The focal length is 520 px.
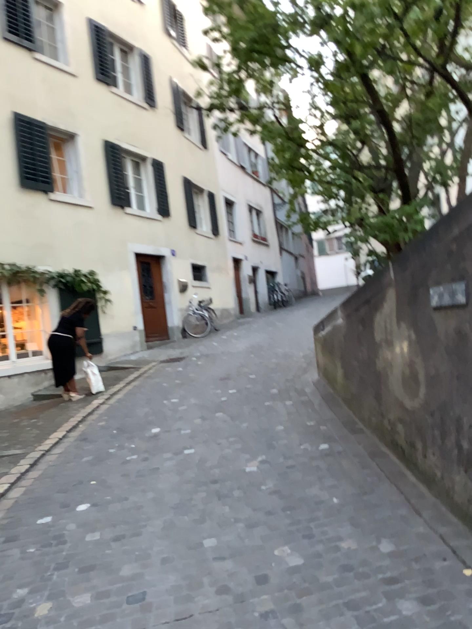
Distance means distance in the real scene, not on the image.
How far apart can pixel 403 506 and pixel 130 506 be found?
186 centimetres

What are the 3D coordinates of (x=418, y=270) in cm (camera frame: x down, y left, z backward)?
(-23, -111, -316)

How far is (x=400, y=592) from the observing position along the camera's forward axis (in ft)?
7.57

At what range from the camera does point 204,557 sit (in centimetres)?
285

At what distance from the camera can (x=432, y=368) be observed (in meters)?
3.08

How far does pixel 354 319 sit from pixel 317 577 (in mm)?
2665

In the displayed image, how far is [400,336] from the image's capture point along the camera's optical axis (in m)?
3.61

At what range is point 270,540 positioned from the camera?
2.94 meters

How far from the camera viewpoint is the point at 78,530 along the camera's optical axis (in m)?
3.42

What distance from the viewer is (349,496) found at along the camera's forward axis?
10.9 feet

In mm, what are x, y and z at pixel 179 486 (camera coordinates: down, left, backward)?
(1343, 416, -3900)

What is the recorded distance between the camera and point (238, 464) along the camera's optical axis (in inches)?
164

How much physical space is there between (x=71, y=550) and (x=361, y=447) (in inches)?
87.5

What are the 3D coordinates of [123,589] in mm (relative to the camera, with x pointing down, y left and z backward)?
(1437, 570, -2646)

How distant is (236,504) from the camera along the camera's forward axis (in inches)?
137
